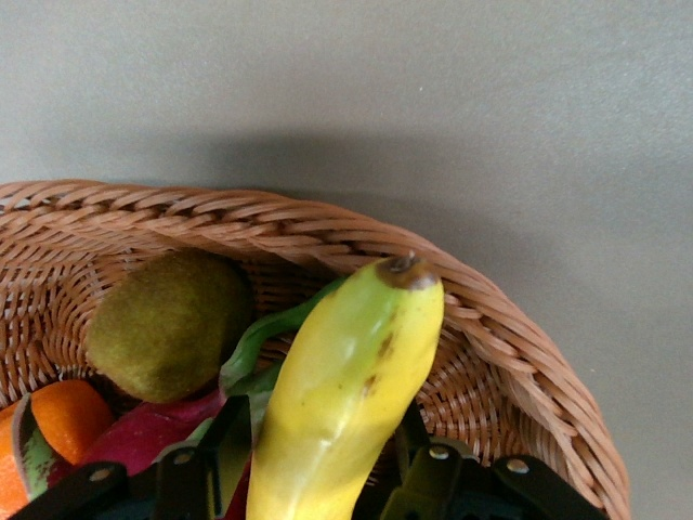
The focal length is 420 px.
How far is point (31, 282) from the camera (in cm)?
21.8
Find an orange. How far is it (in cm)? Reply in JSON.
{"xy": [70, 412], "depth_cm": 20.7}
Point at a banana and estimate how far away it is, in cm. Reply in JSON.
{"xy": [360, 360], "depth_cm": 10.2}
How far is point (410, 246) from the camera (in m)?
0.129
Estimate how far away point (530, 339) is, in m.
0.123
